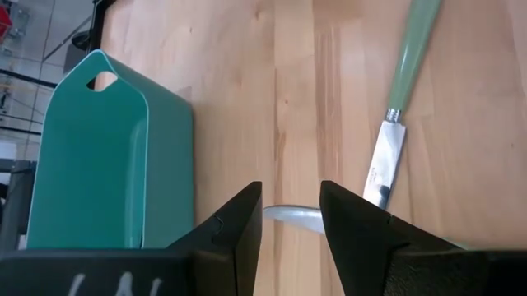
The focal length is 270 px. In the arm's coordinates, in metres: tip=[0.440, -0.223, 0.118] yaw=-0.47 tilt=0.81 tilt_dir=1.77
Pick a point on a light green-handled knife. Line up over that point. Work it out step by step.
Light green-handled knife: pixel (381, 164)
Spot straight below the gripper: (365, 207)
Offset right in the picture ≈ 0.016 m
Offset up in the picture ≈ 0.033 m
Picture right, in the arm's axes = (cos(yaw), sin(yaw)) = (cos(-0.47), sin(-0.47)) = (0.892, -0.453)
Picture up, in the arm's axes = (-sin(yaw), cos(yaw)) = (0.453, 0.892)
Move = offset right × picture right + offset up × picture up = 0.016 × (0.892, -0.453) + 0.033 × (0.453, 0.892) = (0.029, 0.022) m
New position = tip + move = (0.440, -0.223) + (0.029, 0.022) = (0.469, -0.201) m
Distance to move = √(0.029² + 0.022²) = 0.036 m
Lined up before the move (within 0.02 m)? 0.036 ≥ 0.02, so no
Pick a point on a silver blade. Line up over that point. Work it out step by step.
Silver blade: pixel (392, 131)
Spot straight below the gripper: (365, 207)
Offset right in the picture ≈ 0.027 m
Offset up in the picture ≈ 0.057 m
Picture right, in the arm's axes = (cos(yaw), sin(yaw)) = (cos(-0.47), sin(-0.47)) = (0.892, -0.453)
Picture up, in the arm's axes = (-sin(yaw), cos(yaw)) = (0.453, 0.892)
Move = offset right × picture right + offset up × picture up = 0.027 × (0.892, -0.453) + 0.057 × (0.453, 0.892) = (0.050, 0.039) m
New position = tip + move = (0.440, -0.223) + (0.050, 0.039) = (0.490, -0.184) m
Distance to move = √(0.050² + 0.039²) = 0.063 m
Lined up before the move (within 0.02 m)? 0.063 ≥ 0.02, so no
